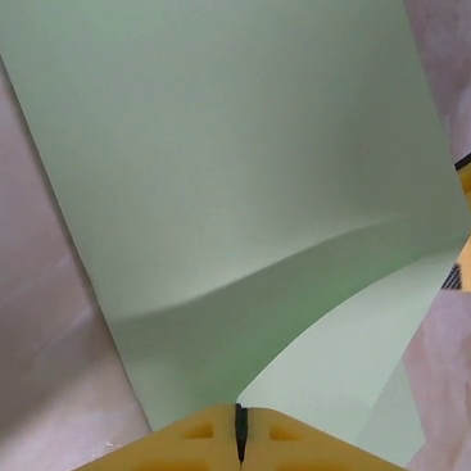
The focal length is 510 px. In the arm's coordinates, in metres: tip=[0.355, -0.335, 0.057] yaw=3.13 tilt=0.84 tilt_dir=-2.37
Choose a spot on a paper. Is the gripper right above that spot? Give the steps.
Paper: at (225, 99)
Going straight down, the gripper lands at: (151, 403)
Error right in the image ≈ 0.008 m
Error up in the image ≈ 0.072 m
Image right, in the arm's axes = (cos(yaw), sin(yaw)) = (cos(3.13), sin(3.13)) = (-1.000, 0.012)
Image up, in the arm's axes = (-sin(yaw), cos(yaw)) = (-0.012, -1.000)
Move = error right × image right + error up × image up = 0.008 × (-1.000, 0.012) + 0.072 × (-0.012, -1.000) = (-0.009, -0.072) m
Target = tip + move = (0.355, -0.335) + (-0.009, -0.072) = (0.346, -0.407) m
Length of the move = √((-0.009)² + (-0.072)²) = 0.073 m
Lined up (within 0.02 m)? 0.073 ≥ 0.02, so no
